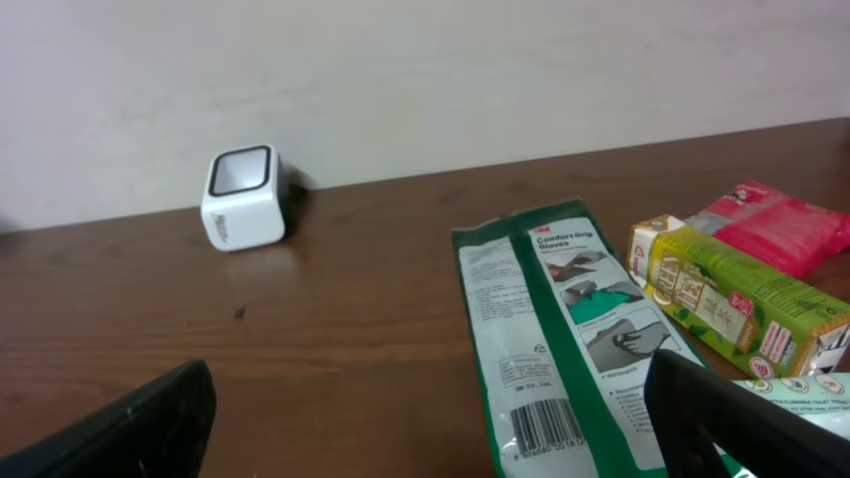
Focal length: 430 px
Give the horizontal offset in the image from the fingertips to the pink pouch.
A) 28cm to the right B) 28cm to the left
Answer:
A) 28cm to the right
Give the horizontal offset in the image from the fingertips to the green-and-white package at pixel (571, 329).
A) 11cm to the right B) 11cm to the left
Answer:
A) 11cm to the right
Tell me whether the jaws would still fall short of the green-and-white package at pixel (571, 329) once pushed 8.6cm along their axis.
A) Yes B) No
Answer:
A) Yes
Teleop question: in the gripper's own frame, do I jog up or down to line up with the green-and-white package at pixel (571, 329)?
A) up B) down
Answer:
B) down
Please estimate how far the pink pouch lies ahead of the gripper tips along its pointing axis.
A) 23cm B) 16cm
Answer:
A) 23cm
